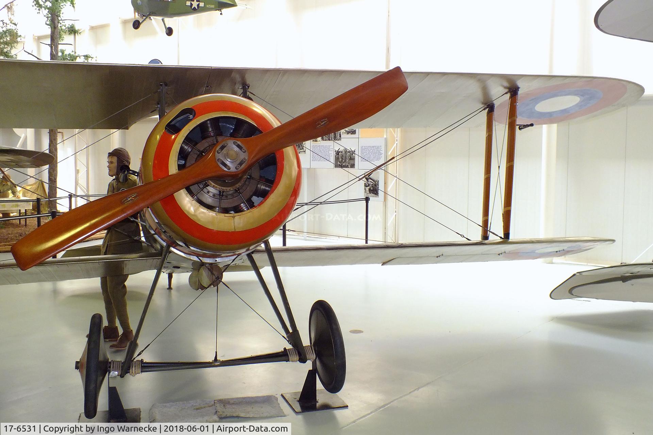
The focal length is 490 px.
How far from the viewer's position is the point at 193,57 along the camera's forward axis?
1388 centimetres

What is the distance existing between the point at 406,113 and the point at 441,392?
2.44 metres

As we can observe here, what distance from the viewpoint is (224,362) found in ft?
8.89

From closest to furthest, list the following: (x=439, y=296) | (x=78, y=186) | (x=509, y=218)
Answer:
(x=509, y=218), (x=439, y=296), (x=78, y=186)

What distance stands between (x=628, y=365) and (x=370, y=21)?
8.94m

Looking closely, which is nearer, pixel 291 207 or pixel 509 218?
pixel 291 207

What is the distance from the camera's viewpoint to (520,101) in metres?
4.21

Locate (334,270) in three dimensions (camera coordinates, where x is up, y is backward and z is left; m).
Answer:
(-0.85, -7.82, -0.12)

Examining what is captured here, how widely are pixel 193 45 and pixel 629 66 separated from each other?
10.8 metres

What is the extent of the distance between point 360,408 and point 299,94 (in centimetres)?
219

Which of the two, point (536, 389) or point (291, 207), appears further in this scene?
point (536, 389)

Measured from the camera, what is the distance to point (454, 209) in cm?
1011

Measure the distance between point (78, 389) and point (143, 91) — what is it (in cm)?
201

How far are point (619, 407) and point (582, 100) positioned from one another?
248 cm

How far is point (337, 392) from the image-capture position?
311 cm

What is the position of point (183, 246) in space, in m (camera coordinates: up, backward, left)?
(-0.14, -2.46, 0.72)

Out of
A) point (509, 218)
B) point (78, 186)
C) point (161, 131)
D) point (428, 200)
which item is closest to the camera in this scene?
point (161, 131)

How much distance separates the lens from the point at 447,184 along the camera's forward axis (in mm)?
9891

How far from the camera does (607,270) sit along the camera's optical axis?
4.23m

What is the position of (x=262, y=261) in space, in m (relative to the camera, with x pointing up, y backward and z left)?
(-0.35, -3.91, 0.51)

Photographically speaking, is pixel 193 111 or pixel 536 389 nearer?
pixel 193 111

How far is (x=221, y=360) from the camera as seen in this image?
283 cm

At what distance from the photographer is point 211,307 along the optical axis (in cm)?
550
